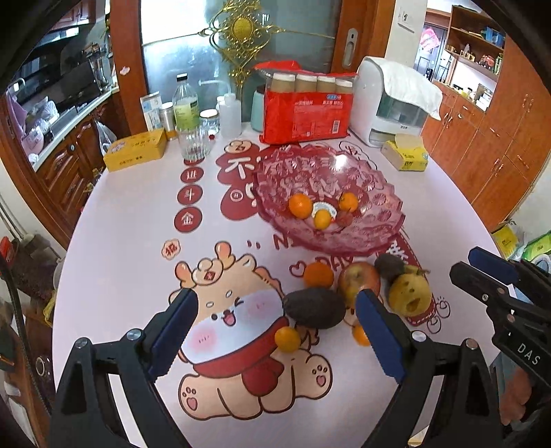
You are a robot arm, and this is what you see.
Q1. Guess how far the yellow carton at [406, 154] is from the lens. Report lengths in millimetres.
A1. 506 mm.

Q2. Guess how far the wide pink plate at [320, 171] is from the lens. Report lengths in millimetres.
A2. 439 mm.

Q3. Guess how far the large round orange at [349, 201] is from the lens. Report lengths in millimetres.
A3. 379 mm.

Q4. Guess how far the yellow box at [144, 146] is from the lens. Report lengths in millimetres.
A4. 448 mm.

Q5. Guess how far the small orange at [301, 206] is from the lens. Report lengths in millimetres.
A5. 361 mm.

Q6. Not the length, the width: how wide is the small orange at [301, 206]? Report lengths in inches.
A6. 1.9 in.

